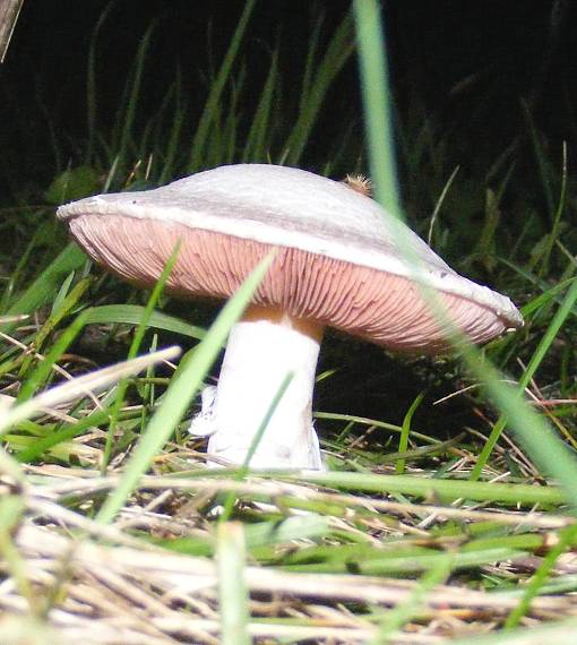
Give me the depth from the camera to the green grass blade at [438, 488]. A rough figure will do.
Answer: 19 cm, roughly.
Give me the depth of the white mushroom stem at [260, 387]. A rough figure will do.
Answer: 24 cm, roughly.
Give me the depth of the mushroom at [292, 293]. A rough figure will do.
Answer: 23 cm, roughly.
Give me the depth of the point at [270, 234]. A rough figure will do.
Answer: 20 cm, roughly.
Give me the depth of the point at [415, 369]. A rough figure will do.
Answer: 32 cm, roughly.
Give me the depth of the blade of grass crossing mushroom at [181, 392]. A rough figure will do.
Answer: 17 cm, roughly.
